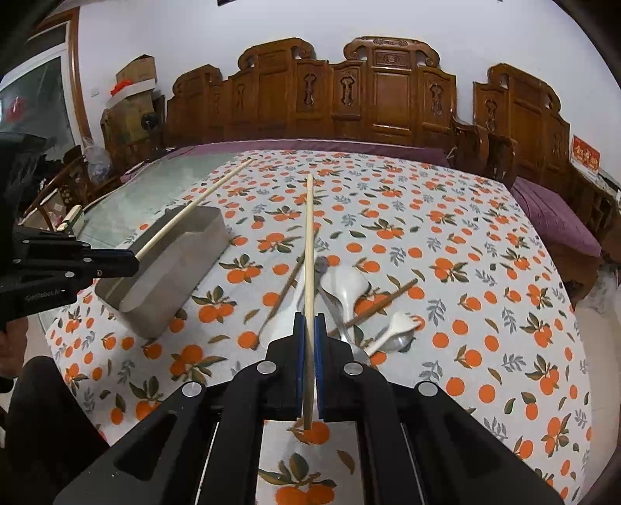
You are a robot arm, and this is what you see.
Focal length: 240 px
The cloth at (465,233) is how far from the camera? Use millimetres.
Estimated at 340 mm.
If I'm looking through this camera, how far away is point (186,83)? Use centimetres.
Maybe 130.1 cm.
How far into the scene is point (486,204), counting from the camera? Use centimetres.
Approximately 41.5 cm.
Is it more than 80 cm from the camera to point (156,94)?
yes
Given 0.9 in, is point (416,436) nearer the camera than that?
no
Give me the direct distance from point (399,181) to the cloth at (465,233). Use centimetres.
Around 20.7 cm, point to point.
